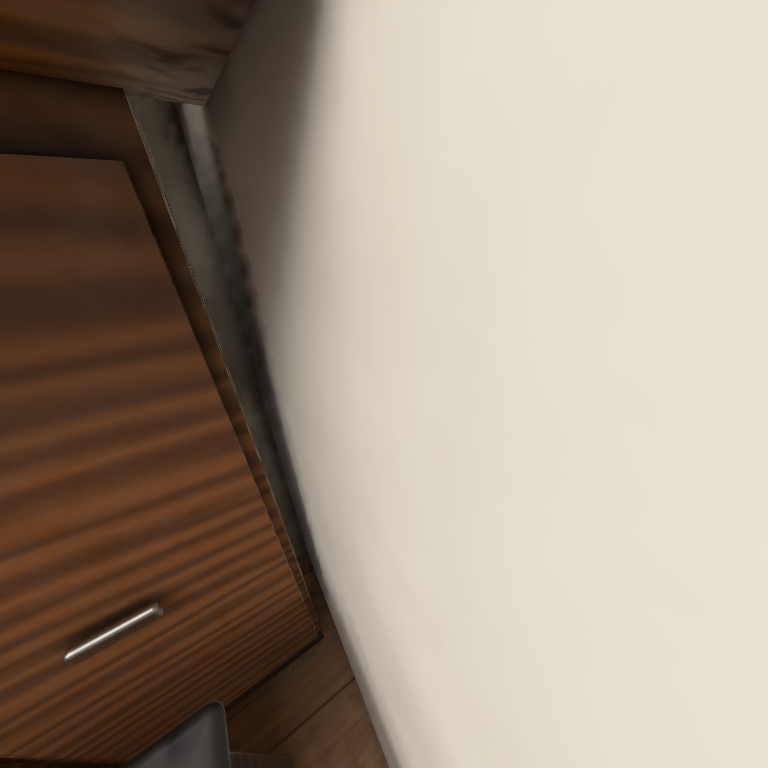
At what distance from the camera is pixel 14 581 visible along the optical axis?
0.286 metres

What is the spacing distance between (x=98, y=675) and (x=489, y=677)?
68.5 centimetres

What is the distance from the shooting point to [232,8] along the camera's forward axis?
0.097 meters

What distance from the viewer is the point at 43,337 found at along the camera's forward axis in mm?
208

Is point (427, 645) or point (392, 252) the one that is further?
point (427, 645)

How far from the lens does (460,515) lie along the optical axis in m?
0.079

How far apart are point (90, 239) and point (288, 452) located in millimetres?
405

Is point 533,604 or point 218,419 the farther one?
point 218,419

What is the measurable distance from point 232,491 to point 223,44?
42.6cm

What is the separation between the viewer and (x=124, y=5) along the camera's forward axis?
0.319 ft

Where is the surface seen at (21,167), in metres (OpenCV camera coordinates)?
(-0.222, -0.133, 0.167)

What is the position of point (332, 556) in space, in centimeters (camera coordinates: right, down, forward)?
(-7.7, 25.7, 40.5)

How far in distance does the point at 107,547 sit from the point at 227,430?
196 millimetres

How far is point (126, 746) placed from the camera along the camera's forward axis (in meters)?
0.578

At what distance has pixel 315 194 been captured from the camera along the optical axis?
0.317 feet

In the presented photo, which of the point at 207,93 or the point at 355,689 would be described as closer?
the point at 207,93

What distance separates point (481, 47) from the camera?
0.126ft

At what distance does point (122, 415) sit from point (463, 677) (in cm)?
33.5

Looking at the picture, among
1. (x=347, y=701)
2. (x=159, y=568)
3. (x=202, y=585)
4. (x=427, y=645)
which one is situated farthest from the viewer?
(x=347, y=701)

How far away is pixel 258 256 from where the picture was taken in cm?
21.4

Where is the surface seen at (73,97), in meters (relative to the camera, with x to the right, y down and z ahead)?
(-0.201, -0.186, 0.176)

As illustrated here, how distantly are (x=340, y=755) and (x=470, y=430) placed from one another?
1329 millimetres

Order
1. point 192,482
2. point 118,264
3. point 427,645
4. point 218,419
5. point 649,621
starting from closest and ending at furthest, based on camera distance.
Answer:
point 649,621 → point 427,645 → point 118,264 → point 218,419 → point 192,482
